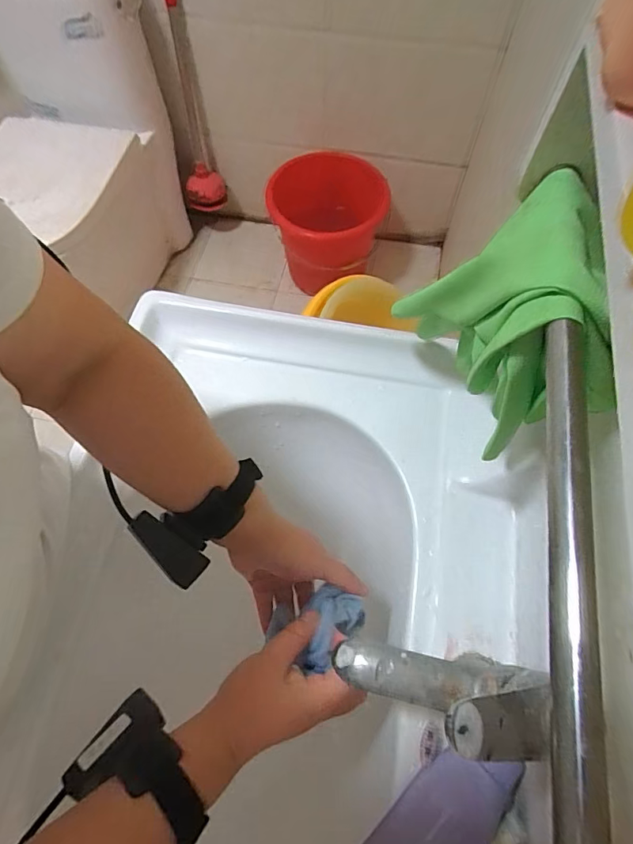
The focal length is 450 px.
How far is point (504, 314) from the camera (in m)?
0.29
